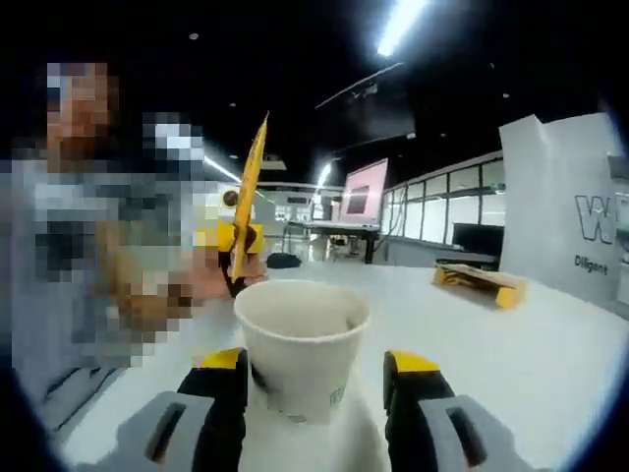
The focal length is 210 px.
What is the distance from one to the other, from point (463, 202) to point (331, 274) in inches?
165.33

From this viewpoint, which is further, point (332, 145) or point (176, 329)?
point (332, 145)

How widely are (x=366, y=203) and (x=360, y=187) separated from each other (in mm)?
110

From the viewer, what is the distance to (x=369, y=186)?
2.429 ft

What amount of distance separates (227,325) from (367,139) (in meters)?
0.747

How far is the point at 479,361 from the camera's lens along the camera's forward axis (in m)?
0.151

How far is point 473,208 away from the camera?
3.048 meters

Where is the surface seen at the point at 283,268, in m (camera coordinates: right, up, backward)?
(-0.086, -0.034, -0.539)

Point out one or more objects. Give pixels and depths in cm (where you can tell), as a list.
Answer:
- white paper cup (301,346)
- white table (511,364)
- cardboard box (479,282): 40.1 cm

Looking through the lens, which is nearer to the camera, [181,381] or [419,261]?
[181,381]

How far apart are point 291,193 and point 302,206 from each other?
0.446 m

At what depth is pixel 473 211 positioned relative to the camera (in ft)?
10.023

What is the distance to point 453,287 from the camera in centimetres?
44.0

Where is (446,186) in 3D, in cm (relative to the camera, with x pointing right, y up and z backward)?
(292.1, 156.8, -382.1)

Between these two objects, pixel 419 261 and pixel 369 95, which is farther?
pixel 419 261

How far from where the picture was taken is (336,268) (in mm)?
591

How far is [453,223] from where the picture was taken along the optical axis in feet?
11.555

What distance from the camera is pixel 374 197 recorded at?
695 millimetres
